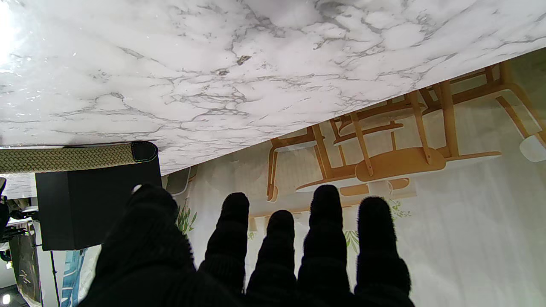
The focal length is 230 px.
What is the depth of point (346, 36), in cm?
18.7
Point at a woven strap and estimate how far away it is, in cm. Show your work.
Position in the image: (97, 157)
Opposite edges: (77, 147), (79, 170)
Size in pixels = sqrt((79 - 77)^2 + (170 - 147)^2) = 23 px
Actual size ≈ 3.1 cm
Distance = focal length * actual size / size in pixels = 230 * 3.1 / 23 = 31.0 cm
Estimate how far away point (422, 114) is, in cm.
50.7
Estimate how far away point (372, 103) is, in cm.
38.0
